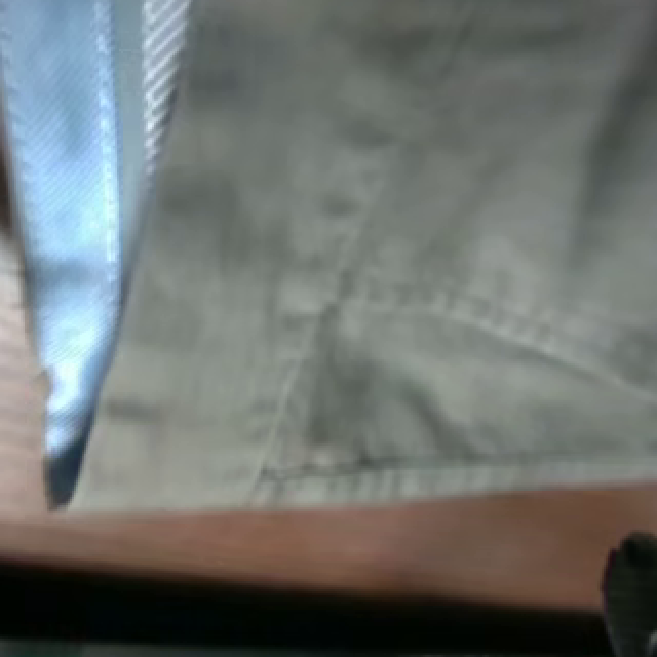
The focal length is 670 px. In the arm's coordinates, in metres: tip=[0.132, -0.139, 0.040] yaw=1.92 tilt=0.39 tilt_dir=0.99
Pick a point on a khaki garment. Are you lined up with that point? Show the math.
Khaki garment: pixel (540, 255)
Going straight down, the gripper lands at: (224, 319)
Error right in the picture ≈ 0.068 m
Error up in the picture ≈ 0.005 m
Picture right, in the arm's axes = (cos(yaw), sin(yaw)) = (cos(1.92), sin(1.92)) = (-0.342, 0.940)
Picture up, in the arm's axes = (-sin(yaw), cos(yaw)) = (-0.940, -0.342)
Move = error right * picture right + error up * picture up = 0.068 * (-0.342, 0.940) + 0.005 * (-0.940, -0.342) = (-0.028, 0.062) m
Target = tip + move = (0.132, -0.139) + (-0.028, 0.062) = (0.104, -0.077) m
Distance to move = sqrt((-0.028)^2 + 0.062^2) = 0.068 m
Lined up (within 0.02 m)? 0.068 >= 0.02, so no
